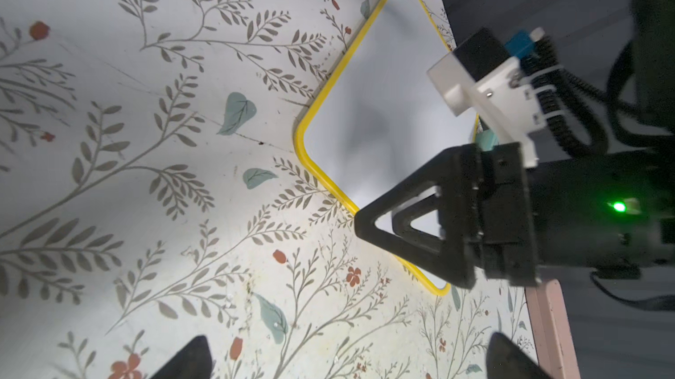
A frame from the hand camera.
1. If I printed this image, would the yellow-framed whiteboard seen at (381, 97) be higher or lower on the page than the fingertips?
In the image, the yellow-framed whiteboard seen at (381, 97) appears higher than the fingertips.
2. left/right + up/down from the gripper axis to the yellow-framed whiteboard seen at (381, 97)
The gripper should go 1.3 inches to the right and 0.9 inches up.
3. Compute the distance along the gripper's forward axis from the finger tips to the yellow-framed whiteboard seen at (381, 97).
9.1 inches along the approach axis.
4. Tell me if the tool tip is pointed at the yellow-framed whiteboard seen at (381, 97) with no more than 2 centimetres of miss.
No.
